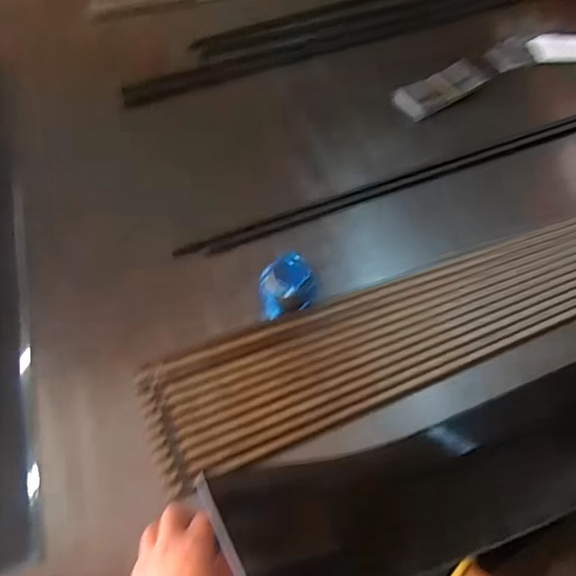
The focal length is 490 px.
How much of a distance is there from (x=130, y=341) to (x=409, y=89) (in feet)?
2.178

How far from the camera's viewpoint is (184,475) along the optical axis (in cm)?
51.7

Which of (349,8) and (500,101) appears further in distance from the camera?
(349,8)

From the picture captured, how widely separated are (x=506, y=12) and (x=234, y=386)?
1.033m

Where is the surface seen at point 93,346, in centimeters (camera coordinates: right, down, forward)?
(-23.8, 7.1, 59.8)

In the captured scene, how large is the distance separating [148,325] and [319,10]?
2.900 feet

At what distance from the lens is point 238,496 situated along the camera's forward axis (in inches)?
19.89

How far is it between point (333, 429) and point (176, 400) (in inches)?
7.20

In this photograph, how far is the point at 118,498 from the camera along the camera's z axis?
55.2 cm

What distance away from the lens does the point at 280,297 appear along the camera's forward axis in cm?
60.8

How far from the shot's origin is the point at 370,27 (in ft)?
3.543

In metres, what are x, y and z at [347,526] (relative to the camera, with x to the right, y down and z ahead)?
(0.063, 0.252, 0.516)

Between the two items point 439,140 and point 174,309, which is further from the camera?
point 439,140

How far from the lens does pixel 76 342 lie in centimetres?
59.6

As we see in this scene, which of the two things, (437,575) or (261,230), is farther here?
(261,230)

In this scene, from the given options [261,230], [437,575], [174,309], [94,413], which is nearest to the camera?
[437,575]

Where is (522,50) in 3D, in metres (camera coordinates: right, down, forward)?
(0.466, -0.472, 0.971)

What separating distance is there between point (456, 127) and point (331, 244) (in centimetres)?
34.7

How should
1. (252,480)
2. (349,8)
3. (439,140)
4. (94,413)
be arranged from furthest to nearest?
1. (349,8)
2. (439,140)
3. (94,413)
4. (252,480)

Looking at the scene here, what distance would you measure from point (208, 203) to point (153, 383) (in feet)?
0.990

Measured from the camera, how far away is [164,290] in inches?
25.93

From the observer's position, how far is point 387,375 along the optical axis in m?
0.592

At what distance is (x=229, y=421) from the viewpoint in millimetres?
549
